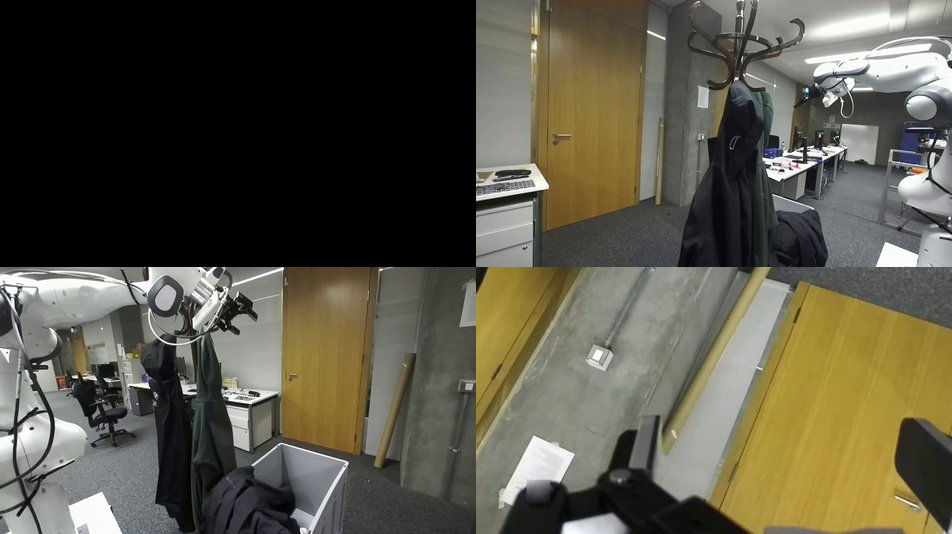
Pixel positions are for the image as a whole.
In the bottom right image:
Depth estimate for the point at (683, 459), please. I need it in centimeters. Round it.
Around 236 cm.

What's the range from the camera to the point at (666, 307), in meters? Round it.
Around 2.04 m.

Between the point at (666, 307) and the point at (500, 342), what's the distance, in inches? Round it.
Around 46 in.

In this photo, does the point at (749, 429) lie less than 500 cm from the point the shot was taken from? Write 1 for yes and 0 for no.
1

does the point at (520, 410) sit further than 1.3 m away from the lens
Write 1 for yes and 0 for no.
1

